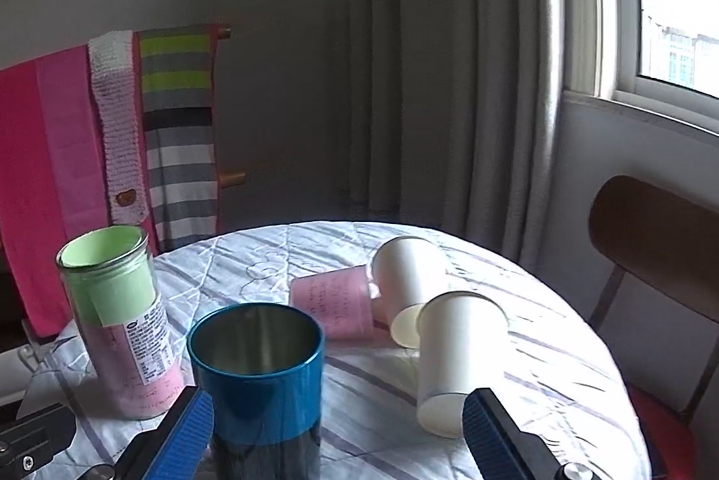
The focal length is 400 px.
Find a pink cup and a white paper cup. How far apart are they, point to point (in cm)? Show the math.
Pink cup: at (334, 300), depth ≈ 32.7 cm
White paper cup: at (406, 280), depth ≈ 33.3 cm
Difference across the image ≈ 6.2 cm
Depth difference = 33.3 - 32.7 = 0.6 cm
Straight-line distance = √(difference across the image² + depth difference²) = √(6.2² + 0.6²) = 6.2 cm
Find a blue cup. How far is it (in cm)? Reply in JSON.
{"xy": [262, 405], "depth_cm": 16.8}
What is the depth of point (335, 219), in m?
1.58
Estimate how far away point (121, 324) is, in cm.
23.1
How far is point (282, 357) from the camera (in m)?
0.20
